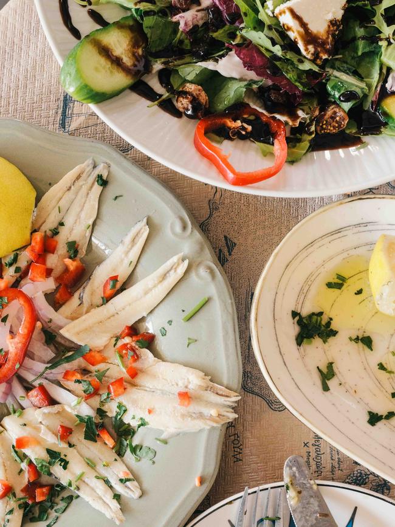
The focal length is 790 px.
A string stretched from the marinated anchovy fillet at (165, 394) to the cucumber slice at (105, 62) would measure 195 millimetres.
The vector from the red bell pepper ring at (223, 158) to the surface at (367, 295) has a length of 127 millimetres.
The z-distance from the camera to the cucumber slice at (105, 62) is 430 millimetres.
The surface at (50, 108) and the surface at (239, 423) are 240 millimetres apart.
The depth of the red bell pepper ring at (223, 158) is 446 millimetres.
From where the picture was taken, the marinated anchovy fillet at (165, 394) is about 470 millimetres away.
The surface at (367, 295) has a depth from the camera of 487 millimetres.
